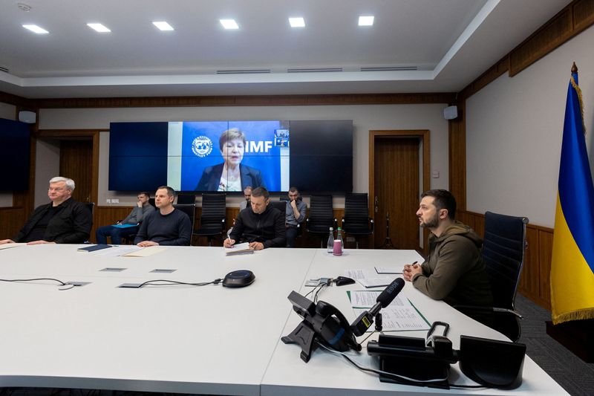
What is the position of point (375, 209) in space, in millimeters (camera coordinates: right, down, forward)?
(1532, 218, 5758)

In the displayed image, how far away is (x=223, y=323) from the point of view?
107 cm

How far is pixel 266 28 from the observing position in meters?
3.67

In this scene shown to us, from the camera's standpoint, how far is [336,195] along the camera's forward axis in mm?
5508

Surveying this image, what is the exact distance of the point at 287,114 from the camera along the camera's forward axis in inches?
221

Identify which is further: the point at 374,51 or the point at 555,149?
the point at 374,51

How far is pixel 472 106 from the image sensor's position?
4805mm

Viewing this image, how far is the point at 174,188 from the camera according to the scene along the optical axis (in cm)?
559

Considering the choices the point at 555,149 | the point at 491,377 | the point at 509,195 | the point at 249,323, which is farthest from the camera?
the point at 509,195

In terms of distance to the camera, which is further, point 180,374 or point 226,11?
point 226,11

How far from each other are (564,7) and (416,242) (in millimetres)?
3970

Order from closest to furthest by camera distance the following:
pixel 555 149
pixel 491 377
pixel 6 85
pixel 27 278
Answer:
1. pixel 491 377
2. pixel 27 278
3. pixel 555 149
4. pixel 6 85

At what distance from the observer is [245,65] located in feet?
15.7

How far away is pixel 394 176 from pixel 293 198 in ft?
7.33

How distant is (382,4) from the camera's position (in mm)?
3189

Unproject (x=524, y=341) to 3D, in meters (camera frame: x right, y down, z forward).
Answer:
(1.84, 1.16, 2.38)

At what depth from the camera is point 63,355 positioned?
856 millimetres

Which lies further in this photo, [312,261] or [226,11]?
[226,11]

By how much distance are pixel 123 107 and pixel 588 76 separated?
6.88 m

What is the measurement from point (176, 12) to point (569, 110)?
4029 mm

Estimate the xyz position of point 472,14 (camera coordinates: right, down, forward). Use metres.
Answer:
(1.98, -2.07, 3.32)

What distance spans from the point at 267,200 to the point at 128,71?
3.90 m

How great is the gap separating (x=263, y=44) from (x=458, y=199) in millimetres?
4113
